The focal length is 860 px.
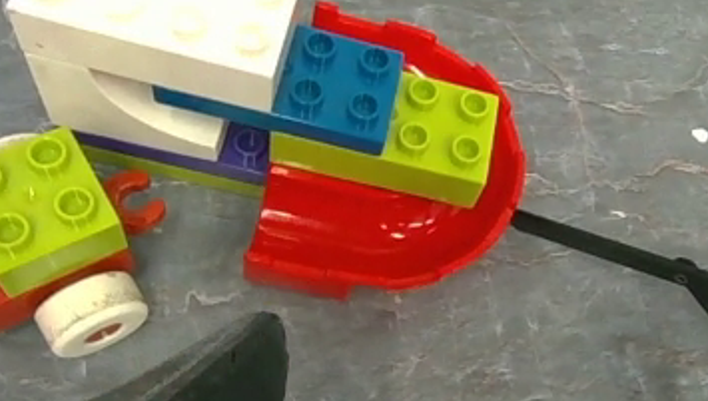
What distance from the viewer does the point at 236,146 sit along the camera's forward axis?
27.9cm

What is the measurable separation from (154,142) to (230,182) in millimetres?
27

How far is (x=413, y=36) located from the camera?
0.294m

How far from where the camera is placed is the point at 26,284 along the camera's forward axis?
0.245 meters

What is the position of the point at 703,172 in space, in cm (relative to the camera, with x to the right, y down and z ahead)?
(13.8, -1.1, 32.3)

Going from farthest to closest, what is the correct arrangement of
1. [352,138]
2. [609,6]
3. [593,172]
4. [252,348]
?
[609,6], [593,172], [352,138], [252,348]

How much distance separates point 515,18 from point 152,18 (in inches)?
6.34

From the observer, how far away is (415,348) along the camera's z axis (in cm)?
28.2

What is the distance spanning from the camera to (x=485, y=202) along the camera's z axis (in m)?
0.279

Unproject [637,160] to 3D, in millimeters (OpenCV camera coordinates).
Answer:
(109, -16, 321)

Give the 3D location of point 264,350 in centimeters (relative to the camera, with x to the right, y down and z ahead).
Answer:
(-1.3, 2.4, 14.1)

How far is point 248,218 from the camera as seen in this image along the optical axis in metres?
0.295

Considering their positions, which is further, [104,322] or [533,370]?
[533,370]

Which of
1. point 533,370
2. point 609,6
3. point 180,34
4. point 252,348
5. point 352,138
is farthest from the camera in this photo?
point 609,6

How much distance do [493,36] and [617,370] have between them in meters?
0.138

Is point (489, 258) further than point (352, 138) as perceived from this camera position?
Yes

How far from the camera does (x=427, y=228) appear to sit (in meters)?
0.274

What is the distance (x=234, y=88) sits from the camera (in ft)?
0.783

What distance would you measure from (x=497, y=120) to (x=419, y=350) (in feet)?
0.264

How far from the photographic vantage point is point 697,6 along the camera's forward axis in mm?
358

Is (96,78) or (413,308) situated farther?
(413,308)

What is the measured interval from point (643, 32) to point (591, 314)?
12.9cm

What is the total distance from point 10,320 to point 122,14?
93 millimetres
